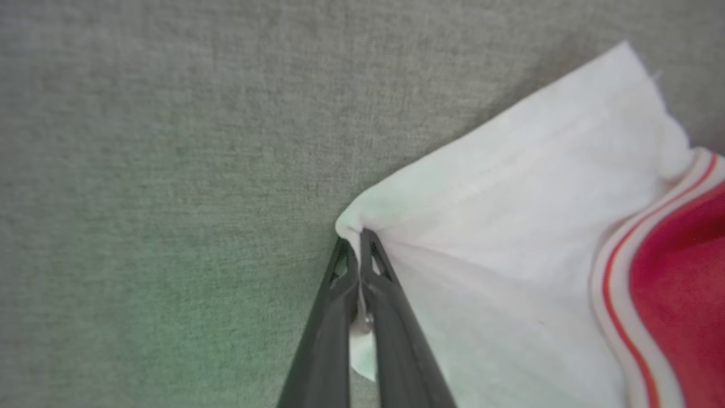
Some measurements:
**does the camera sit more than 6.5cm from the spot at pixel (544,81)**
yes

